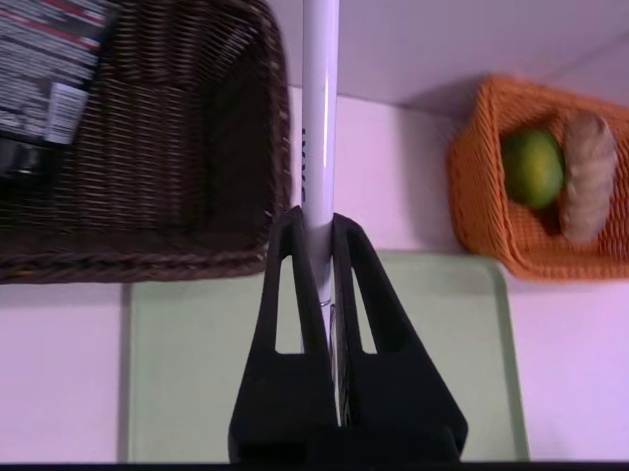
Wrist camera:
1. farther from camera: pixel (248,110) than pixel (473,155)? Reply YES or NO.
NO
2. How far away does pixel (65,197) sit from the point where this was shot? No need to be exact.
I'd estimate 301 millimeters.
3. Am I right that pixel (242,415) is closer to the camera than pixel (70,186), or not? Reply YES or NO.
YES
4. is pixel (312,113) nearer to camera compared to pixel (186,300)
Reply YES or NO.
YES
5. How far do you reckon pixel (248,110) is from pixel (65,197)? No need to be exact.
The distance is about 151 millimeters.
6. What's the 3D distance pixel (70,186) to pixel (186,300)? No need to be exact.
Somewhere around 124 millimeters.
